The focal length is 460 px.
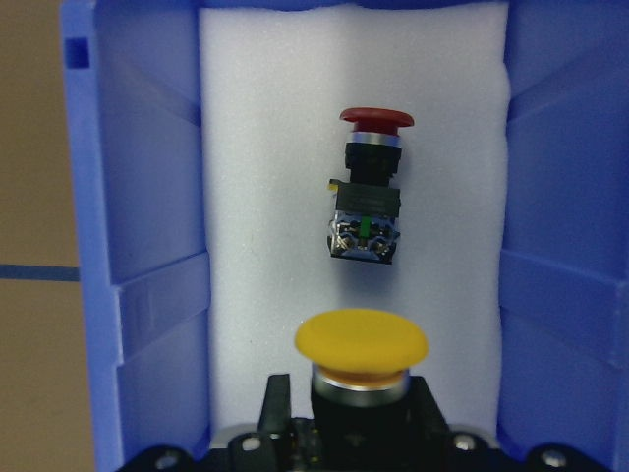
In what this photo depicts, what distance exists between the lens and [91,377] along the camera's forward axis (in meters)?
0.168

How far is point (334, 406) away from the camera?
0.127m

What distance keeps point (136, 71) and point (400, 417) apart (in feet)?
0.538

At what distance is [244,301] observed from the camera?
10.62 inches

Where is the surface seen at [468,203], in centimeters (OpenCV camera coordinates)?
(8.5, -2.0, 25.8)

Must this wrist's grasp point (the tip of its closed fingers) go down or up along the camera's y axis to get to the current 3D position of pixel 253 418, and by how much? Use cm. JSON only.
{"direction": "down", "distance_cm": 5.1}

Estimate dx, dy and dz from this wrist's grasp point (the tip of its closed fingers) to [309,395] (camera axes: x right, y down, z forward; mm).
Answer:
(-17, 36, 109)

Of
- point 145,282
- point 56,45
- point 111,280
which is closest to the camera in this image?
point 111,280

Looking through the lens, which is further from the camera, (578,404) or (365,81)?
(365,81)

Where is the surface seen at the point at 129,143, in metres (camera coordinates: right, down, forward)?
(-0.074, -0.037, 0.180)

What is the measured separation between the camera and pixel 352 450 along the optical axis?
0.127m

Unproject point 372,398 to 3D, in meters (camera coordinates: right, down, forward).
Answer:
(0.015, 0.044, 0.125)

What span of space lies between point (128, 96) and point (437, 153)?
0.533 ft

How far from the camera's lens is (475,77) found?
0.824 feet

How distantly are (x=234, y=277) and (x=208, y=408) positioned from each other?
0.263 feet

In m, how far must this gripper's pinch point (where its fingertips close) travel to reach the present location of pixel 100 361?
0.093

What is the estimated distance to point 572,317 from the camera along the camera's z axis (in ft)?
0.600

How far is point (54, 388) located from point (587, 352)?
12.55 inches

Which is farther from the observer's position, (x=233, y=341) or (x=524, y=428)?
(x=233, y=341)

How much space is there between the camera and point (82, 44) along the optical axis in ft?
0.510

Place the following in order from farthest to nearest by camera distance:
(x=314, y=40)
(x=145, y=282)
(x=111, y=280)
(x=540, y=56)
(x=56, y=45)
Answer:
1. (x=56, y=45)
2. (x=314, y=40)
3. (x=540, y=56)
4. (x=145, y=282)
5. (x=111, y=280)

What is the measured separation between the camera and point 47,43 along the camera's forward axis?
29.2 cm

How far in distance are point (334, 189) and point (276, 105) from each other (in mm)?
63

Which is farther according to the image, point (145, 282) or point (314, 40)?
point (314, 40)

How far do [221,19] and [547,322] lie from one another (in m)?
0.231

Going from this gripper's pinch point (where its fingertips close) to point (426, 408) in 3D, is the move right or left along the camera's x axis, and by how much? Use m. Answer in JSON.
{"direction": "right", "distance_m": 0.019}

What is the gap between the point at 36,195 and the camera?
30.0cm
